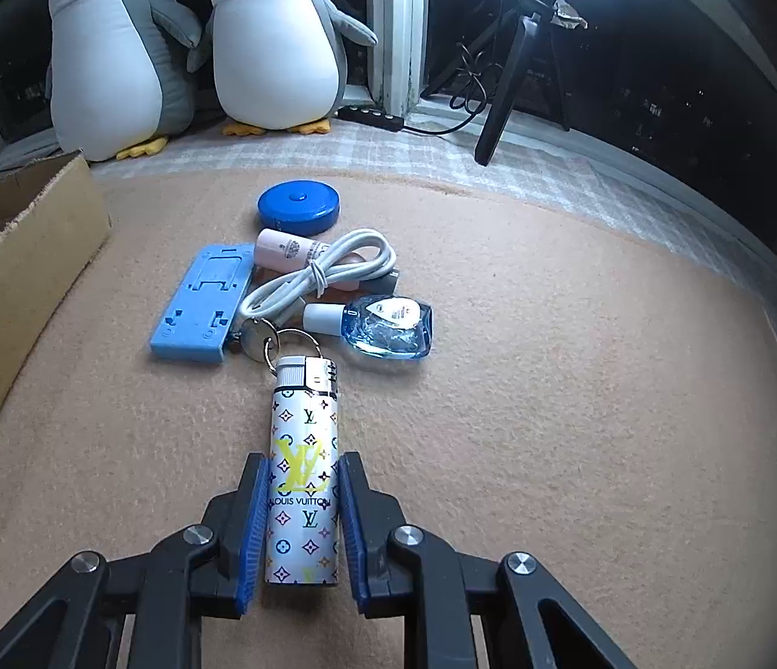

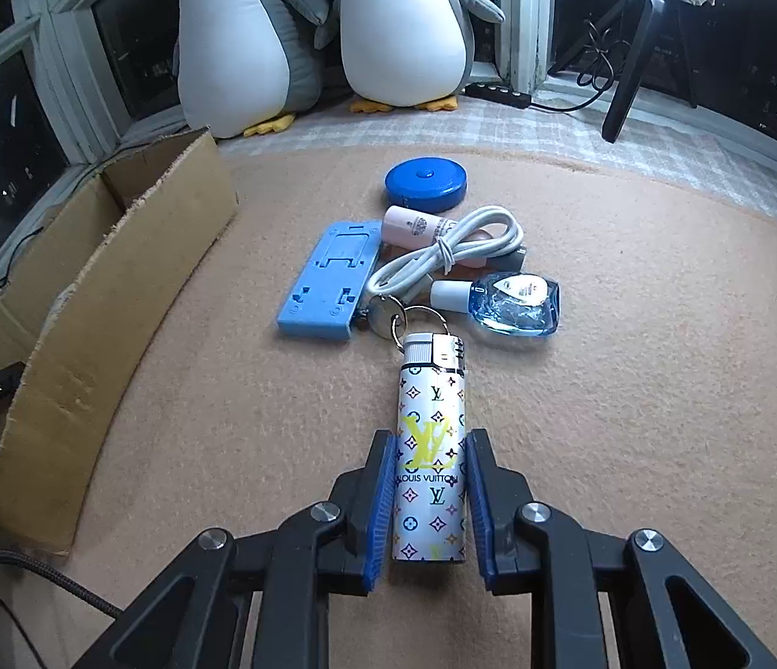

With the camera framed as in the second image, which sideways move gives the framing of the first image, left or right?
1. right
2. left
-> 1.
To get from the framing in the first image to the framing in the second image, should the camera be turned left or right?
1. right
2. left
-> 2.
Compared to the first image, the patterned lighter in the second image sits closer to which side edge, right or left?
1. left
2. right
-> 2.
